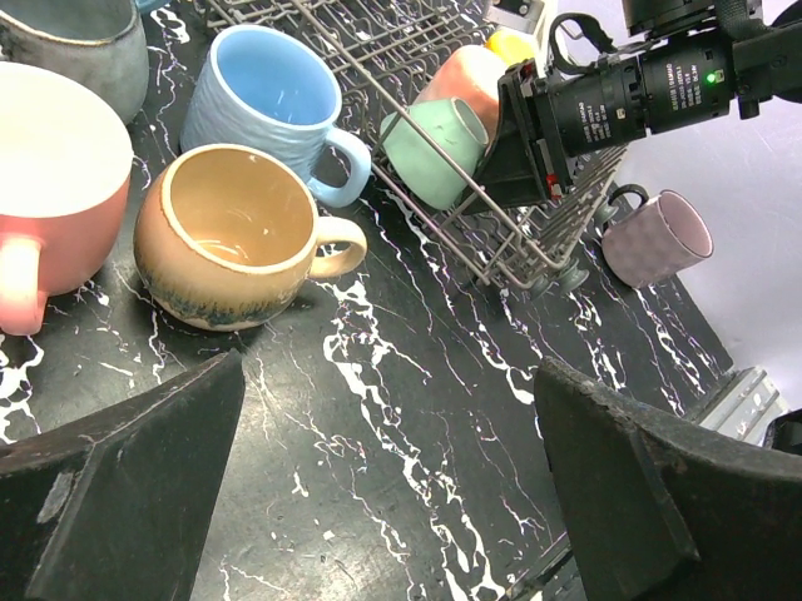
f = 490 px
sideways offset the green cup located at (446, 119) vs gripper
A) 4.3 cm right
B) 4.3 cm left
=> A) 4.3 cm right
Determine whether the gripper is lined up with the ribbed blue mug located at (266, 94) to a tolerance of 5 cm.
A) Yes
B) No
=> B) No
Is the glossy mauve ceramic mug located at (65, 144) found on the right side of the jaws from the camera's view?
A) Yes
B) No
=> B) No
Relative to the hand, does the tan cup located at (229, 232) fall on the left or right?
A) left
B) right
=> A) left
